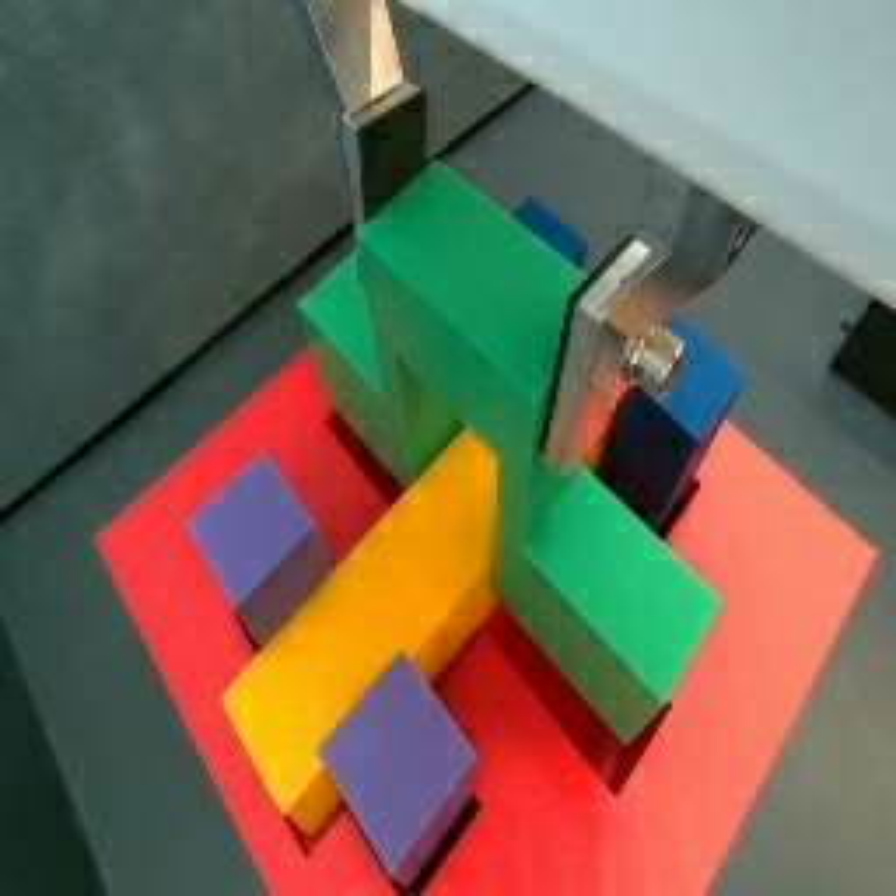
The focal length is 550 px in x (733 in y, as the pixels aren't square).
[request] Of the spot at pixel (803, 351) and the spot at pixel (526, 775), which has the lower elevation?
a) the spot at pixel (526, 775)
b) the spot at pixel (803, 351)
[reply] b
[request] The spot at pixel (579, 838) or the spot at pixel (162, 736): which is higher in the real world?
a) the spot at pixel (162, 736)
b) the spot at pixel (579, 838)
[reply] b
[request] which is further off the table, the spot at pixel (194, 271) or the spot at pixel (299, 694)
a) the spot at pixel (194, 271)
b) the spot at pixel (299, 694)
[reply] b
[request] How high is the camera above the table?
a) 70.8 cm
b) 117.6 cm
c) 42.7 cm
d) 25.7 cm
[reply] d
